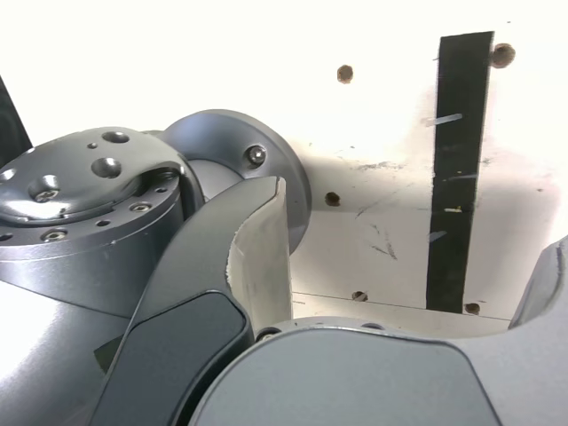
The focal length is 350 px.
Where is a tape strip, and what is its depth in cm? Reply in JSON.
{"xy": [458, 169], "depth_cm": 16.9}
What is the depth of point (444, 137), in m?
0.165
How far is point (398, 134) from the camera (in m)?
0.171
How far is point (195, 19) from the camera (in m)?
0.177
